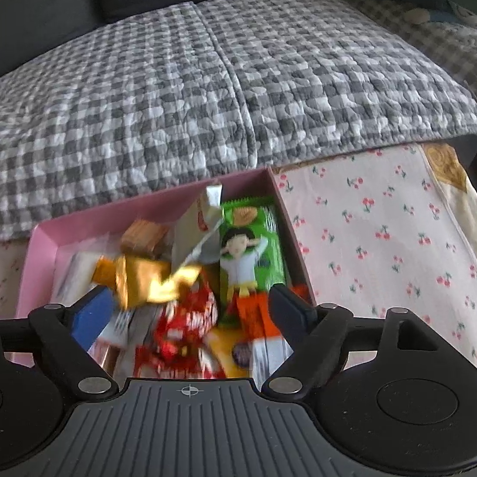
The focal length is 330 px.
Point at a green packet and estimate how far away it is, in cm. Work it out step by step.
Position in the image: (252, 263)
Endpoints: (219, 261), (282, 259)
Size in pixels = √((282 - 219)² + (261 - 259)²) = 63 px
True size ≈ 4.8 cm
Distance from the camera = focal length × true size / size in pixels = 330 × 4.8 / 63 = 25.1 cm
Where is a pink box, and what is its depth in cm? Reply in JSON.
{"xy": [53, 240], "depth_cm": 33.9}
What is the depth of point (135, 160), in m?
0.333
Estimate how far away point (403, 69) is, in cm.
31.5
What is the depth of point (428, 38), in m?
0.380
